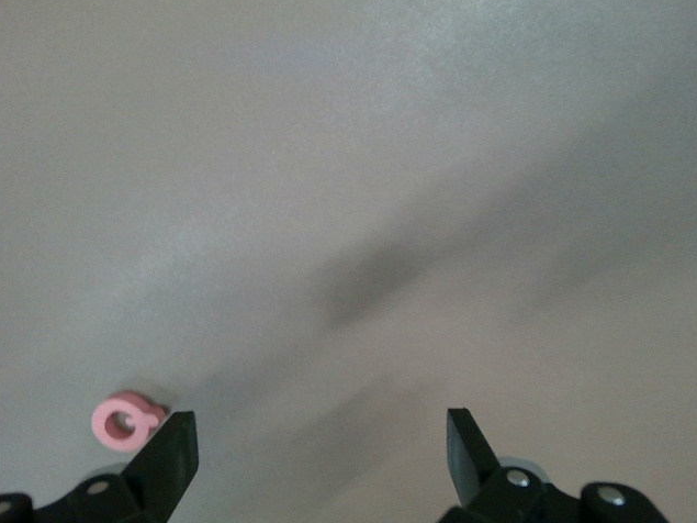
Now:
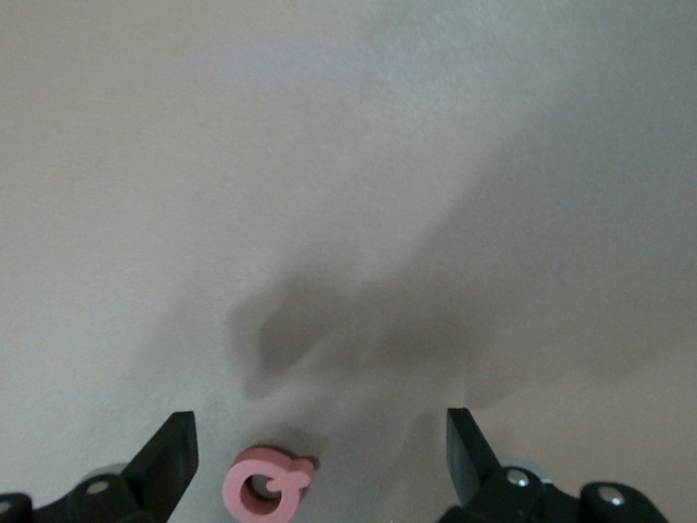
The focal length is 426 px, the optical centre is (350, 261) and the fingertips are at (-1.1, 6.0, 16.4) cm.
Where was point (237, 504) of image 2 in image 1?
[102, 430]
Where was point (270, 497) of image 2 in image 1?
[127, 429]
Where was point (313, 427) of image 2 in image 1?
[171, 387]
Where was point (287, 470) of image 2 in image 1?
[143, 412]
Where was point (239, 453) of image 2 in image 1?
[111, 393]
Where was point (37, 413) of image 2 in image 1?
out of view
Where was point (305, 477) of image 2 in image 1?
[156, 419]
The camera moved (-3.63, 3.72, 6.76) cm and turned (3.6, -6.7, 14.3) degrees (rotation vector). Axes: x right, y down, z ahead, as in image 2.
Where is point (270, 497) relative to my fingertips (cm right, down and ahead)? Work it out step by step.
Match in image 1: (127, 429)
Lens distortion: small
Corrected for the turn = (127, 429) rotated by (-3.6, 6.7, -14.3) degrees = (231, 495)
Parallax in x = 231 - 270 = -39 px
Pixels from centre = 231 - 350 = -119 px
Depth = (focal length * move right - pixels from centre * move ahead) / parallax = (426 * (-3.63) - (-119) * 6.76) / (-39) = (-1546.38 - (-804.44)) / (-39) = -741.94 / (-39) = 19.0 cm
Right of the camera = (x - centre x) * depth / focal length = (270 - 350) * 19.0 / 426 = -3.6 cm
Down from the camera = (y - centre y) * depth / focal length = (497 - 261) * 19.0 / 426 = 10.5 cm
From the fingertips = (right, down, depth) - fingertips = (-3.6, 10.5, 19.0) - (-1.1, 6.0, 16.4) = (-2.5, 4.5, 2.6) cm
Would the fingertips close on that exact spot? no
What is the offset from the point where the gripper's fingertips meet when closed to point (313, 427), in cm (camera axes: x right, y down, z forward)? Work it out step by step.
Match in image 1: (171, 387)
Lens distortion: small
Corrected for the turn = (171, 387) rotated by (-3.6, 6.7, -14.3) degrees = (262, 445)
Parallax in x = 262 - 313 = -51 px
Pixels from centre = 262 - 350 = -88 px
Depth = (focal length * move right - pixels from centre * move ahead) / parallax = (426 * (-3.63) - (-88) * 6.76) / (-51) = (-1546.38 - (-594.88)) / (-51) = -951.5 / (-51) = 18.7 cm
Right of the camera = (x - centre x) * depth / focal length = (313 - 350) * 18.7 / 426 = -1.6 cm
Down from the camera = (y - centre y) * depth / focal length = (427 - 261) * 18.7 / 426 = 7.3 cm
From the fingertips = (right, down, depth) - fingertips = (-1.6, 7.3, 18.7) - (-1.1, 6.0, 16.4) = (-0.5, 1.3, 2.3) cm
Would the fingertips close on that exact spot? no
